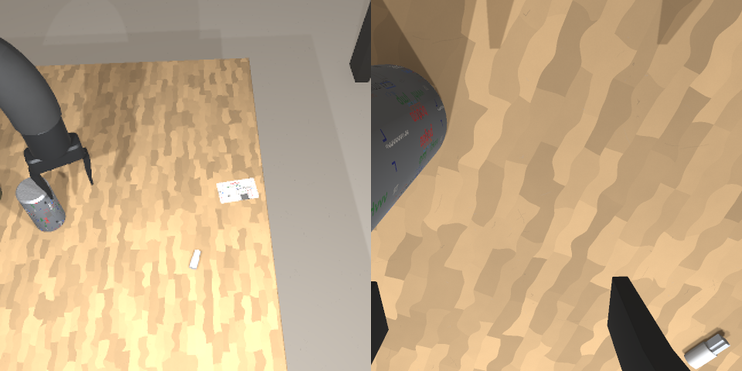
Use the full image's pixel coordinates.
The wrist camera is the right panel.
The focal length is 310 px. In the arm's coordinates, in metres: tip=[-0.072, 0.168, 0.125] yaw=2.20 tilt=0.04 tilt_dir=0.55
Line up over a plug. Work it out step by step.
Plug: pixel (706, 351)
Spot straight below the gripper: (509, 167)
Error right in the picture: about 0.171 m
Error up in the picture: about -0.179 m
Picture right, in the arm's axes = (cos(yaw), sin(yaw)) = (cos(2.20), sin(2.20)) = (-0.589, 0.808)
Picture up, in the arm's axes = (-sin(yaw), cos(yaw)) = (-0.808, -0.589)
Move = error right * picture right + error up * picture up = 0.171 * (-0.589, 0.808) + (-0.179) * (-0.808, -0.589) = (0.044, 0.244) m
New position = tip + move = (-0.072, 0.168) + (0.044, 0.244) = (-0.028, 0.412) m
Length of the move = sqrt(0.044^2 + 0.244^2) = 0.248 m
Lined up before the move (within 0.02 m)? 0.248 >= 0.02, so no
